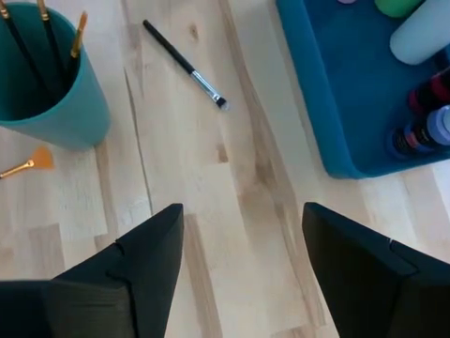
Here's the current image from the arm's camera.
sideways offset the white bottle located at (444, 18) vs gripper 20.3cm right.
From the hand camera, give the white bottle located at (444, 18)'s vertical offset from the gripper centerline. 8.7cm up.
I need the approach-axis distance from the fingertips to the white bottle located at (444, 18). 22.5cm.
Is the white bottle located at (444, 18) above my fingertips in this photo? Yes.
